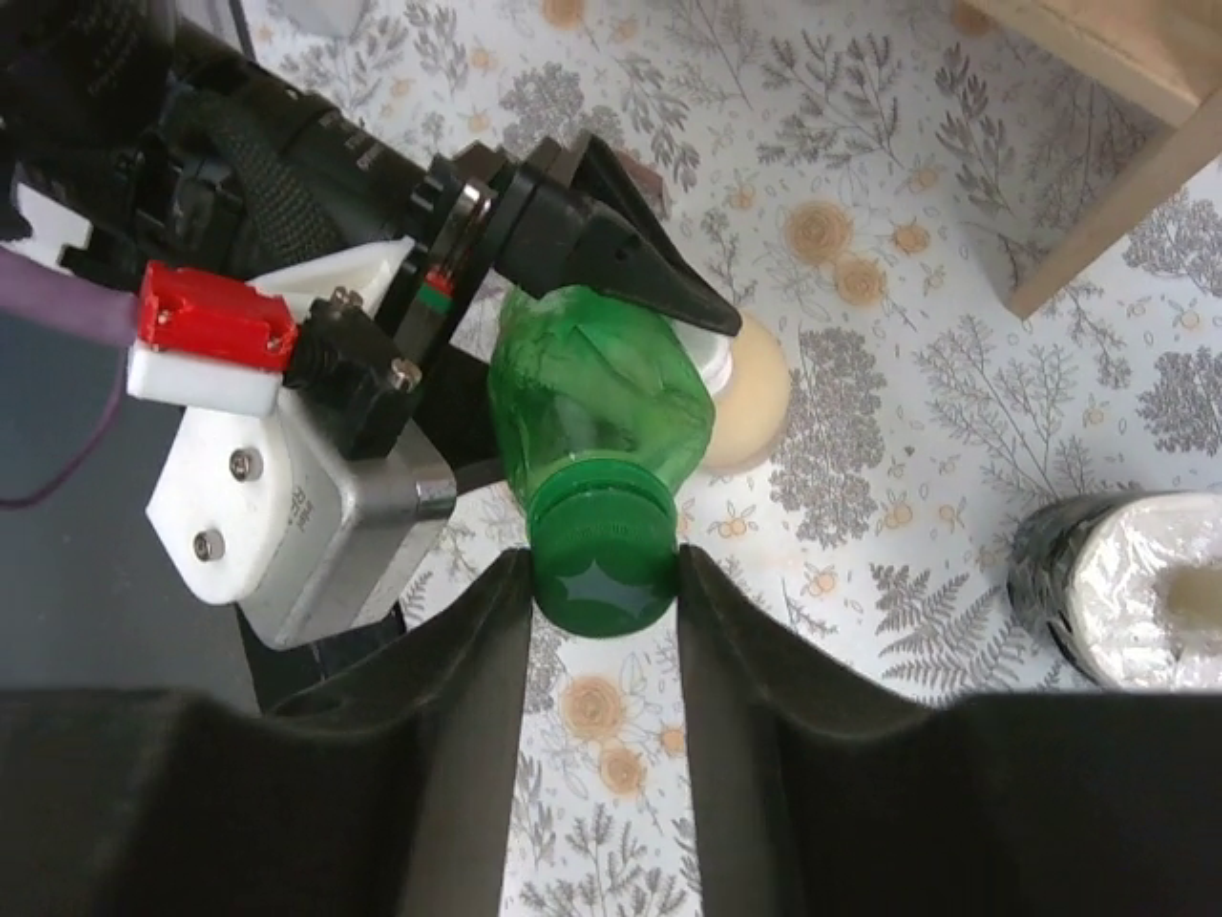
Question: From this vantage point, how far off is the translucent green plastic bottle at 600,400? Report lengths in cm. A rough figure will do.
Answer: about 19 cm

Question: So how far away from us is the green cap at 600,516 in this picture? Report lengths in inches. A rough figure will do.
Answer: about 6 in

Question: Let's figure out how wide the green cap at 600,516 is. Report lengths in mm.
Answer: about 28 mm

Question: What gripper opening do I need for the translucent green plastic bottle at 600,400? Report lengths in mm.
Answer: about 52 mm

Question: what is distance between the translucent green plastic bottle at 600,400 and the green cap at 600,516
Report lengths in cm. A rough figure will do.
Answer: about 5 cm

